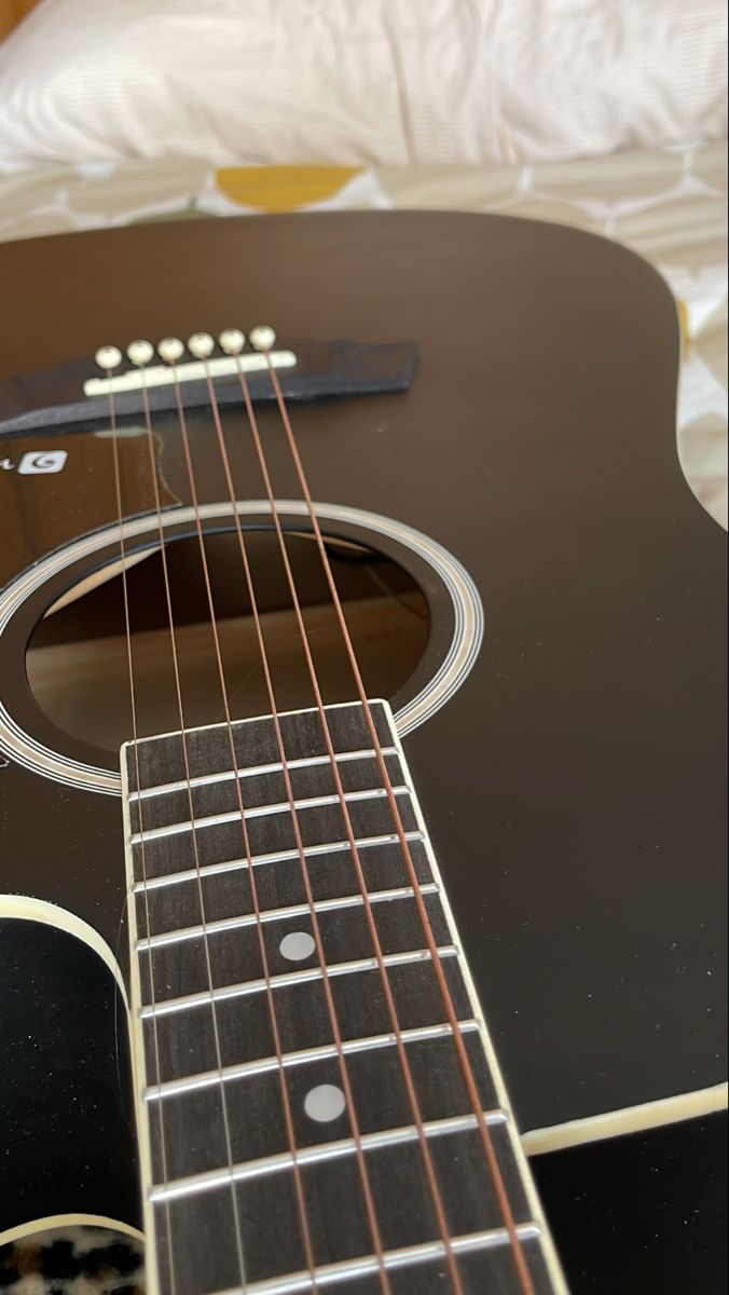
How big is the depth gap between the sound hole seen at (100,635) and the metal fret wire seen at (316,1155), in inches? Round it.
=> 6 inches
What's the z-distance of point (313,1054) from the camera, in inches? Round it.
=> 11 inches
how about point (566,1025), is it farther than 5.2 inches from the camera
=> yes
What distance is point (512,1028) from the camera at, in inches? Round it.
=> 12 inches
What's the distance from my viewpoint to point (650,573), in inches? Round it.
=> 15 inches
How much distance lies between the sound hole seen at (100,635) and the metal fret wire seen at (316,1155), point to point, in inches? Round it.
=> 7 inches
